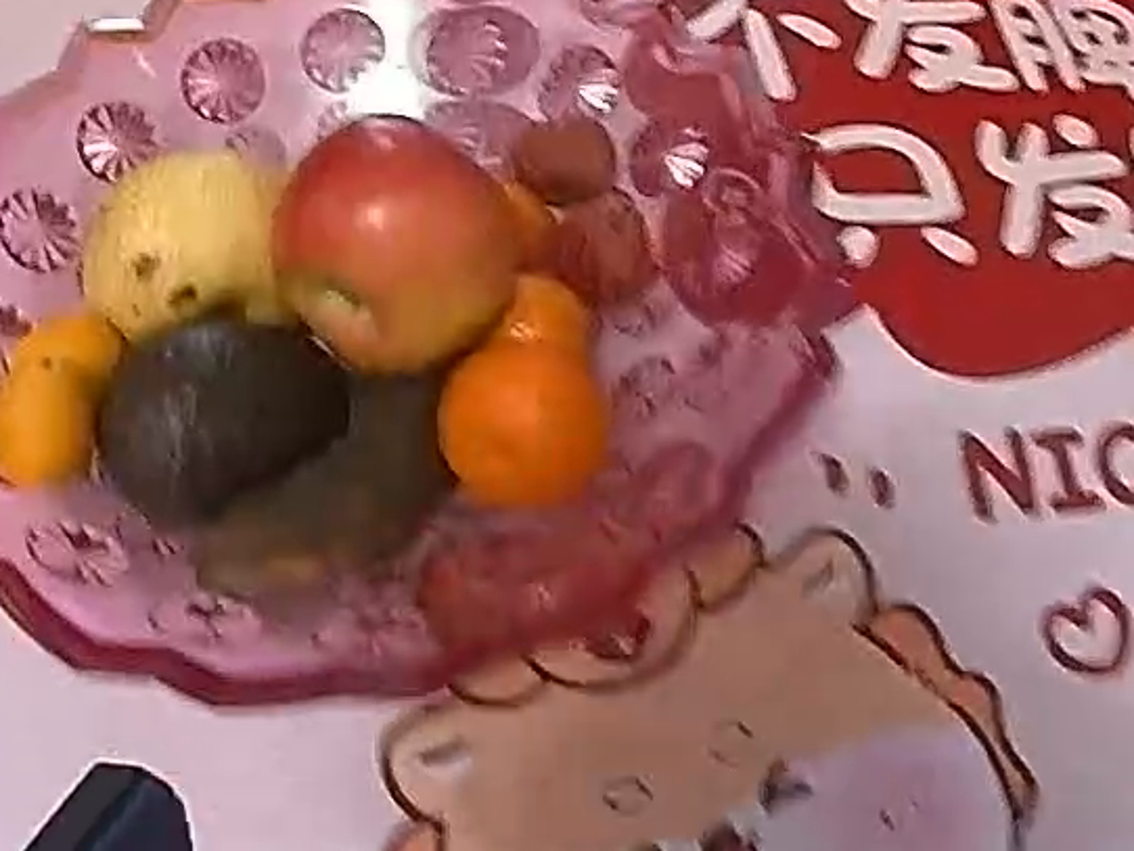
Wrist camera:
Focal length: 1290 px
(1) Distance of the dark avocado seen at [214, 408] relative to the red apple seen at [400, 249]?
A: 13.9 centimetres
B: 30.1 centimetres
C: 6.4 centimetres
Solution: C
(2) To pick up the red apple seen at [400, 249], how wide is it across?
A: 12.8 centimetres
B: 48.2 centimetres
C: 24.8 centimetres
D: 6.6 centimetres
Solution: D
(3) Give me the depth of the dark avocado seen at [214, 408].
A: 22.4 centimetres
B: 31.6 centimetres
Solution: B
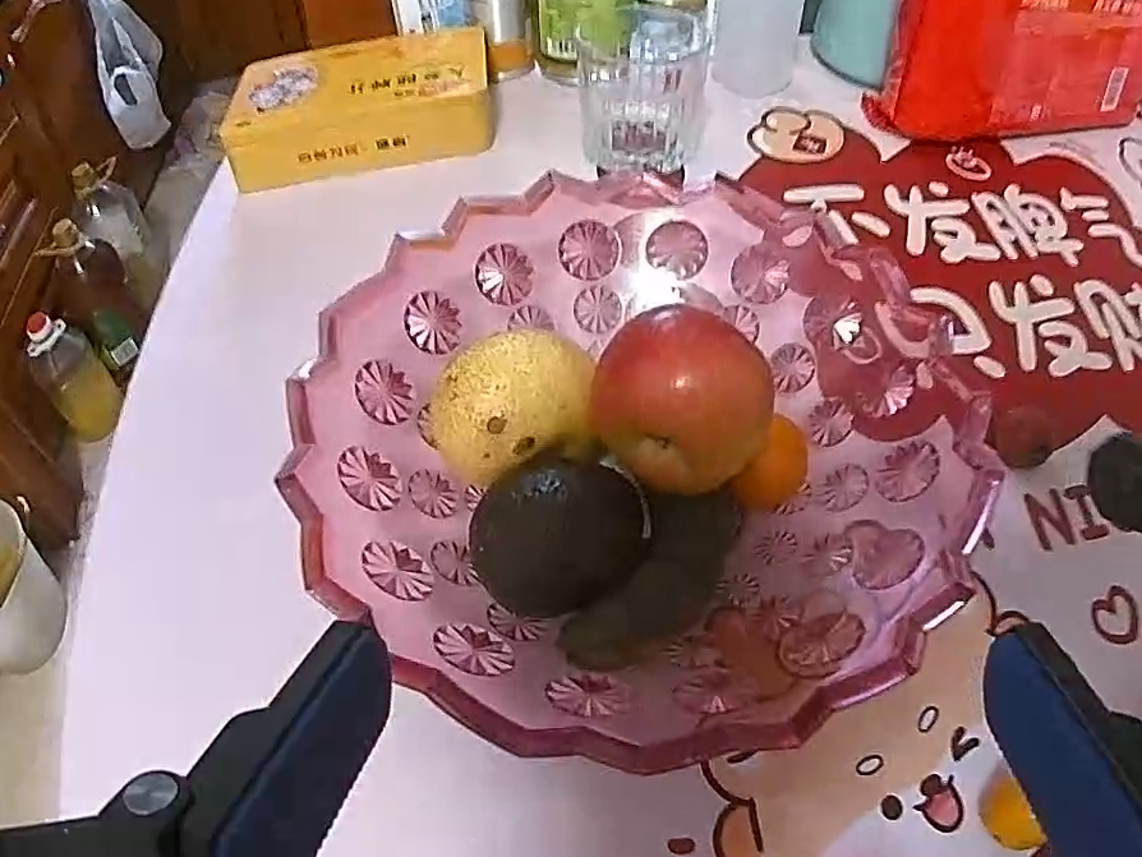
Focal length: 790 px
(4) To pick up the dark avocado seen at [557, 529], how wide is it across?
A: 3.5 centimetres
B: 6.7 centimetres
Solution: B
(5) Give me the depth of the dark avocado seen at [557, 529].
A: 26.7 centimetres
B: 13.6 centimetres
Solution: A
